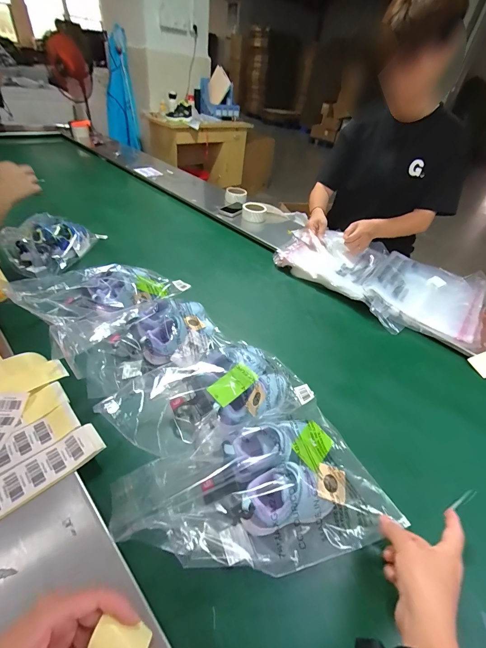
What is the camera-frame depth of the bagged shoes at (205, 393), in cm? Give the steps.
Opposite edges: (116, 429), (290, 370)
True span across the view ≈ 30.5 cm
Span in pixels = sqrt((290 - 116)^2 + (429 - 370)^2) = 184 px
Focal length ≈ 300 px
Distance = focal length * true span / span in pixels = 300 * 30.5 / 184 = 49.7 cm
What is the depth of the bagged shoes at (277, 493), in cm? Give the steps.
Opposite edges: (114, 540), (362, 464)
True span across the view ≈ 35.1 cm
Span in pixels = sqrt((362 - 114)^2 + (540 - 464)^2) = 259 px
Distance = focal length * true span / span in pixels = 300 * 35.1 / 259 = 40.7 cm
